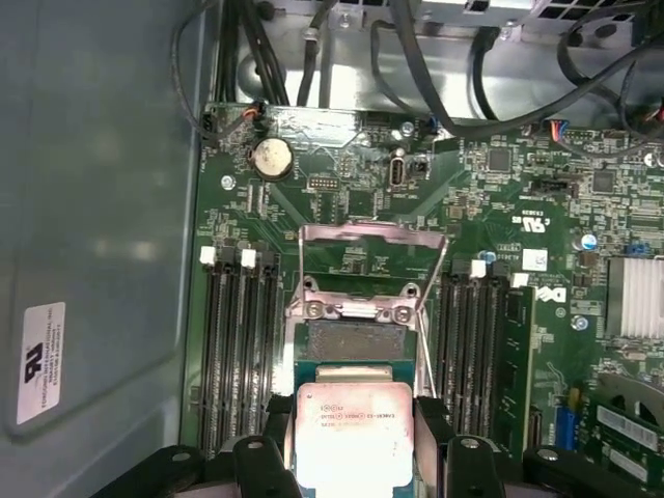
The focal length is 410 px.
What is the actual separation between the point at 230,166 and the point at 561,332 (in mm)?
202

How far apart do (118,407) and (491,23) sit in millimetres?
203

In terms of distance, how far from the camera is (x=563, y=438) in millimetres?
215

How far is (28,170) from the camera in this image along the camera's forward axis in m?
0.096

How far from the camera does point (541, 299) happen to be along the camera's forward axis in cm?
22.3

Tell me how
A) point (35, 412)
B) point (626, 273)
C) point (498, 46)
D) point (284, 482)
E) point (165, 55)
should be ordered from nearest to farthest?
point (284, 482)
point (35, 412)
point (165, 55)
point (626, 273)
point (498, 46)

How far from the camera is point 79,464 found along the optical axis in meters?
0.133

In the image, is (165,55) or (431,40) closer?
(165,55)

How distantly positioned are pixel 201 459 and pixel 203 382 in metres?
0.120

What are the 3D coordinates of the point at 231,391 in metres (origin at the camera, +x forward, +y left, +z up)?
(0.220, 0.053, -0.073)

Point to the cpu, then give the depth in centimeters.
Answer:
[353,441], 15.0 centimeters

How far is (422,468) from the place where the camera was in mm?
132

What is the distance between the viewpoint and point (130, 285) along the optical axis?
0.159m

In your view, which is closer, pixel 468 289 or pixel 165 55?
pixel 165 55

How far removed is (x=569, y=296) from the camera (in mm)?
223

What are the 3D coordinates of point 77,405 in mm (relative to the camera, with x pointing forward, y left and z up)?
(129, 80, -48)

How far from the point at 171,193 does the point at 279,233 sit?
59 millimetres

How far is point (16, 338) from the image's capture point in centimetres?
10.1
